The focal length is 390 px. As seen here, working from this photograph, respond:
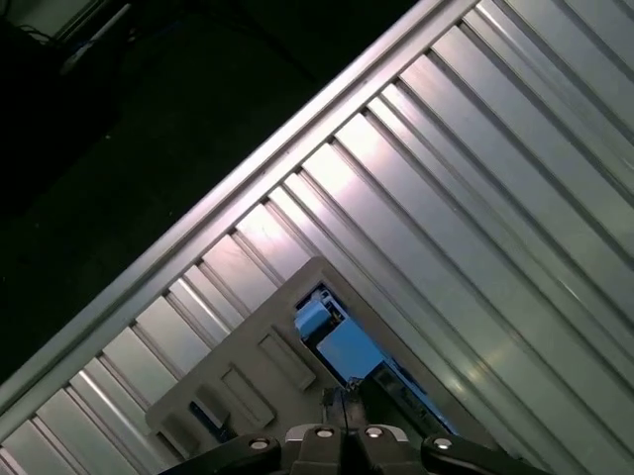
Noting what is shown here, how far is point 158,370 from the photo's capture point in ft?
1.106

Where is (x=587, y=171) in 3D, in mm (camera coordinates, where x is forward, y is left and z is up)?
(342, -239, 62)

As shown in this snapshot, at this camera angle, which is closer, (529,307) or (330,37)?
(529,307)

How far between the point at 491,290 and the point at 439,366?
81 millimetres

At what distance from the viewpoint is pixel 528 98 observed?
13.60 inches

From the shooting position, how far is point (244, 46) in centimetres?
113.9

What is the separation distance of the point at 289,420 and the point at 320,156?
227 mm

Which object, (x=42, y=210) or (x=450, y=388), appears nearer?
(x=450, y=388)

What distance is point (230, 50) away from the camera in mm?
1139

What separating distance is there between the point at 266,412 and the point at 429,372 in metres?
0.141

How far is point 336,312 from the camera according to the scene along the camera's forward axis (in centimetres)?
19.1

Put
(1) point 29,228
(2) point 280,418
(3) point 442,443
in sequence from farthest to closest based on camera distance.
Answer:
(1) point 29,228 > (2) point 280,418 > (3) point 442,443

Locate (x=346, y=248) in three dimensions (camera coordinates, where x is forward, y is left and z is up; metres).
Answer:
(0.342, -0.025, -0.006)

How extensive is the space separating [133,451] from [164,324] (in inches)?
4.44

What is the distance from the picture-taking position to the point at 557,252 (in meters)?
0.342

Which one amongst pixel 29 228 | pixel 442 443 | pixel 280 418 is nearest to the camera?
pixel 442 443

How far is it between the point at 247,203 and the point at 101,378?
0.649 feet

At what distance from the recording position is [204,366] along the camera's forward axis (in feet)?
1.083

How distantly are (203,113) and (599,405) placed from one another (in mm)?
1105

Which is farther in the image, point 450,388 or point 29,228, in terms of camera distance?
point 29,228

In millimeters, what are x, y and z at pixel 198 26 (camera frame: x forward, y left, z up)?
(1146, 350, 637)

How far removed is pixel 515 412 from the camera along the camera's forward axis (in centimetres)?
33.7

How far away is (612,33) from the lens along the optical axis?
1.128ft
